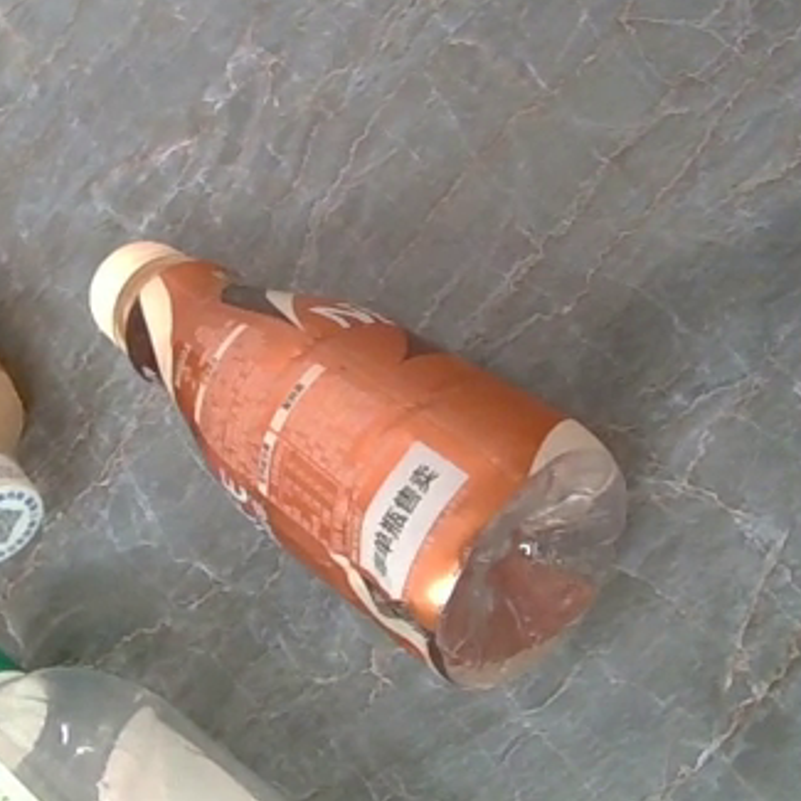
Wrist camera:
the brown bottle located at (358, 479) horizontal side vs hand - Left
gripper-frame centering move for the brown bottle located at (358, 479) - Left by 15 millimetres / down by 22 millimetres
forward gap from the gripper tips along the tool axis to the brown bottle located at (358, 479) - 86 millimetres
